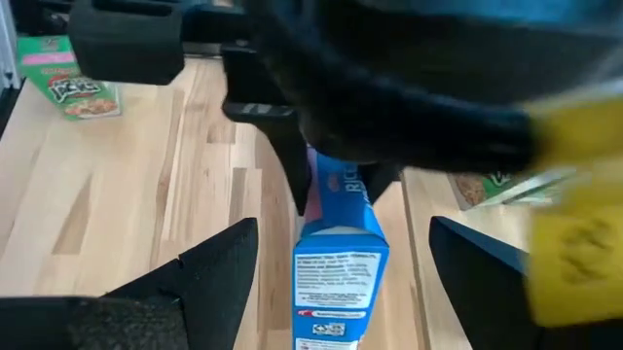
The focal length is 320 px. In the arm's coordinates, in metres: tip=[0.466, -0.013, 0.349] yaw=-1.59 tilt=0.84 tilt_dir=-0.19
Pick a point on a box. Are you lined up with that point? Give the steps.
Box: pixel (341, 254)
Where the gripper would land if it went straight down: (348, 229)
Gap right in the picture ≈ 0.005 m (as if seen from straight overhead; perspective puts the point's pixel left of the landing spot)
Gap up in the picture ≈ -0.002 m
Picture right, in the arm's axes = (cos(yaw), sin(yaw)) = (cos(-1.59), sin(-1.59)) = (-0.019, -1.000)
Picture up, in the arm's axes = (-sin(yaw), cos(yaw)) = (1.000, -0.019)
Move = gap right × picture right + gap up × picture up = 0.005 × (-0.019, -1.000) + (-0.002) × (1.000, -0.019) = (-0.002, -0.005) m
Goal = tip + move = (0.466, -0.013) + (-0.002, -0.005) = (0.464, -0.018) m
Length of the move = √((-0.002)² + (-0.005)²) = 0.005 m
Lined up (within 0.02 m)? 0.005 < 0.02, so yes
